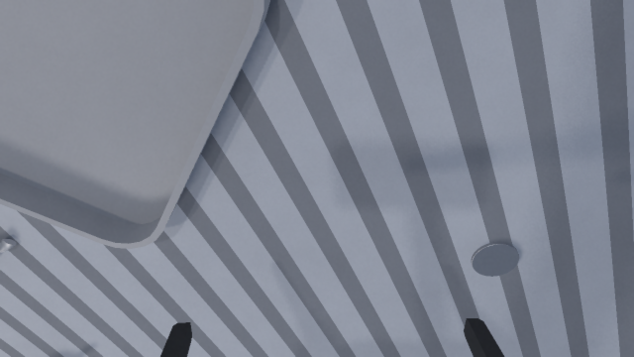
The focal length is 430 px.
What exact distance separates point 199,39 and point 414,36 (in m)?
0.084

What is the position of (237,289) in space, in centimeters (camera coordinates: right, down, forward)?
(-4.8, 6.6, 25.9)

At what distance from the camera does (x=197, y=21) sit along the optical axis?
0.166 metres

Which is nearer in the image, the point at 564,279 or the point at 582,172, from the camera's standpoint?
the point at 582,172

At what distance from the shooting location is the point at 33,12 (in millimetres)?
168

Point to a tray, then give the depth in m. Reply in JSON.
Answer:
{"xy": [113, 106], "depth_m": 0.189}

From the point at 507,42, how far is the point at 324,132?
82 millimetres

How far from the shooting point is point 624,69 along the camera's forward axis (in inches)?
6.74

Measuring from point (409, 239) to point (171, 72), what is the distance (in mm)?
142

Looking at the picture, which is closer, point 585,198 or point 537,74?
point 537,74

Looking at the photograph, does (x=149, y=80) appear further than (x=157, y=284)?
No

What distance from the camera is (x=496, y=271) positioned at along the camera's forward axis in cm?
23.6

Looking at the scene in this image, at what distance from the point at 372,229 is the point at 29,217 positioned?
18.6 cm

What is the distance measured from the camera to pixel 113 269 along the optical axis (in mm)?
255

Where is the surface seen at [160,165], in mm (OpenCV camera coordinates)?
(-75, -6, 206)

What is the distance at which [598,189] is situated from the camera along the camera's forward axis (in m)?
0.205

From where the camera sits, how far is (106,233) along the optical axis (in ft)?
0.721

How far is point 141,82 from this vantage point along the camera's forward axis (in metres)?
0.182

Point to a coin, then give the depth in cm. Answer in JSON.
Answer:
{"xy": [494, 259], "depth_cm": 23.1}
